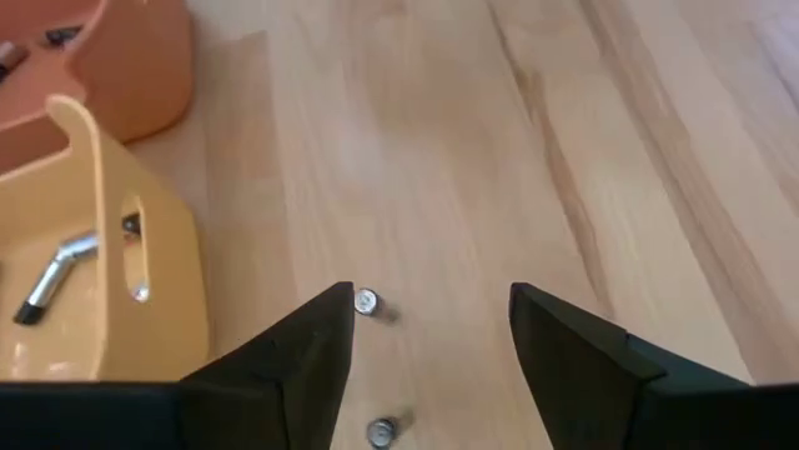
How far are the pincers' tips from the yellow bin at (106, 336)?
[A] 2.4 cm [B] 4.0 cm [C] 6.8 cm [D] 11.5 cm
[D]
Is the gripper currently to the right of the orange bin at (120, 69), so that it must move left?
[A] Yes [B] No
[A]
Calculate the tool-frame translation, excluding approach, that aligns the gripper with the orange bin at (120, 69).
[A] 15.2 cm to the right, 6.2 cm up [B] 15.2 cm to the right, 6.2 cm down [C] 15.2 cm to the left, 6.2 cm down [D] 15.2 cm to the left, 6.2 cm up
[D]
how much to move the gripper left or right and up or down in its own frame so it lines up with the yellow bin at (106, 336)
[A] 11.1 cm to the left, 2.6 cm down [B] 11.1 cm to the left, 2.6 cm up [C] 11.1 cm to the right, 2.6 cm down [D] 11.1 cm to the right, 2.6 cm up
[A]
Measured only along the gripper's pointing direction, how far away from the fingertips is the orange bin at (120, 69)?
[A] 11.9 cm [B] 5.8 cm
[A]
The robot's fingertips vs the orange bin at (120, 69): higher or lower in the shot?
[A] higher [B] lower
[B]
